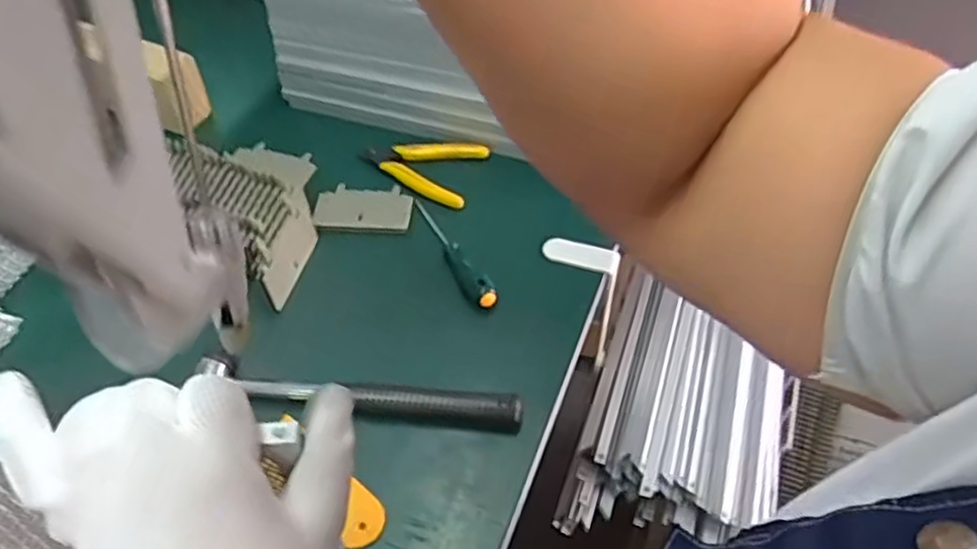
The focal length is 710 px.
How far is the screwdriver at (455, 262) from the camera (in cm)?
58.6
